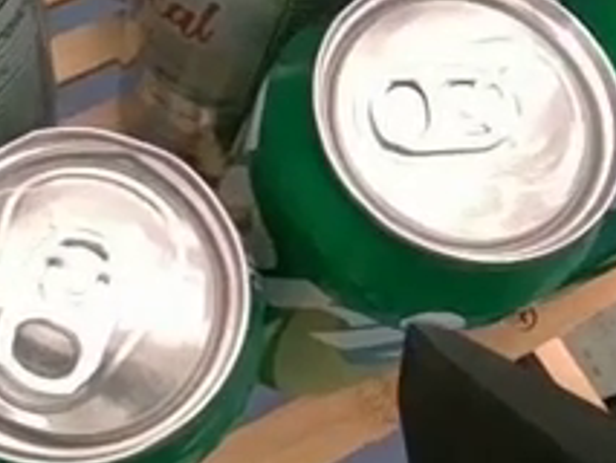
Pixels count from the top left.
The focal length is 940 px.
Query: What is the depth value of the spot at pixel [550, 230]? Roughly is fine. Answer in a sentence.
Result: The spot at pixel [550, 230] appears at a camera distance of 160 mm.
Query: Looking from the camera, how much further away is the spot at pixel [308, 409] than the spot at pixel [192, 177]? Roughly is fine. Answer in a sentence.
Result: Relative to the camera, the spot at pixel [308, 409] is deeper than the spot at pixel [192, 177] by 124 mm.
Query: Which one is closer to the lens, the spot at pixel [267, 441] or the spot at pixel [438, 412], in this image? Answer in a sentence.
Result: Of the spot at pixel [267, 441] and the spot at pixel [438, 412], nearest the camera position is the spot at pixel [438, 412].
